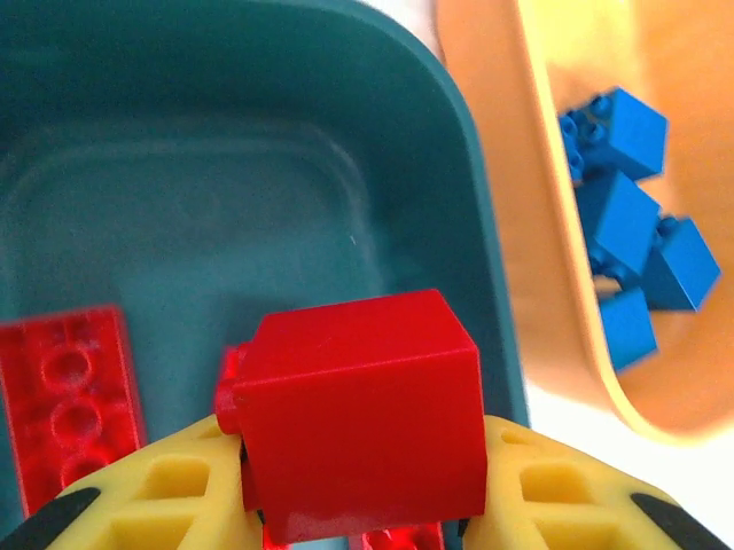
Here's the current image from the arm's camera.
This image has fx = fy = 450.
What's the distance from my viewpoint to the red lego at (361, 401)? approx. 68 millimeters
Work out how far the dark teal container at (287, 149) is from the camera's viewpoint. approx. 181 millimeters
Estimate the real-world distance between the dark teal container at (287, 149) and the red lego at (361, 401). approx. 137 millimeters
